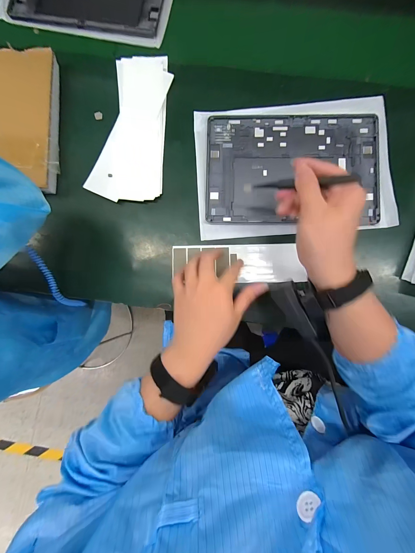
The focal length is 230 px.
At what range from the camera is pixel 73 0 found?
0.397 m

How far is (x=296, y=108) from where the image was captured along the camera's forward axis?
1.211 feet

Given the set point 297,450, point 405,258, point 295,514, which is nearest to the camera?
point 295,514

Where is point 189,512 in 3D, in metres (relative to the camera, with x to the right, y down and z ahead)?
(-0.013, 0.176, 0.175)

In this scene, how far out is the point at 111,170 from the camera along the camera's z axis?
363 millimetres

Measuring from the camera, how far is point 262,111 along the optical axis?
371 millimetres

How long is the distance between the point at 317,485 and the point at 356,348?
14.7 centimetres

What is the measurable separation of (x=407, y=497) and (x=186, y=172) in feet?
1.382

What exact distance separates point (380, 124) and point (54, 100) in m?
0.501

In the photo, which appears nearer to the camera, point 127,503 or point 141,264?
point 127,503

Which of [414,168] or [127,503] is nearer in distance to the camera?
[127,503]

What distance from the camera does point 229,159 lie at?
364mm

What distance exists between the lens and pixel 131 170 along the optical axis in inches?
14.36

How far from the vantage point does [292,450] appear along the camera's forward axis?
0.704ft

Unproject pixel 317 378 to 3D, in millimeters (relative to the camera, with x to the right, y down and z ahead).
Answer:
(198, 185, 425)

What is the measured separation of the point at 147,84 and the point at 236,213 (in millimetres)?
248

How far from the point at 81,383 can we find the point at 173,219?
3.351ft

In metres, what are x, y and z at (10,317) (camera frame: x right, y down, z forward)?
(-0.306, 0.064, 0.364)

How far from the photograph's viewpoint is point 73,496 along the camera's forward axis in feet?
0.814

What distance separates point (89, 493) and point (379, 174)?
0.553 metres

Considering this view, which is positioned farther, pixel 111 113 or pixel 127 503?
pixel 111 113

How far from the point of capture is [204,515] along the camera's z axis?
172mm

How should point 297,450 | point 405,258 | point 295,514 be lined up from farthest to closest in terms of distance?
point 405,258, point 297,450, point 295,514
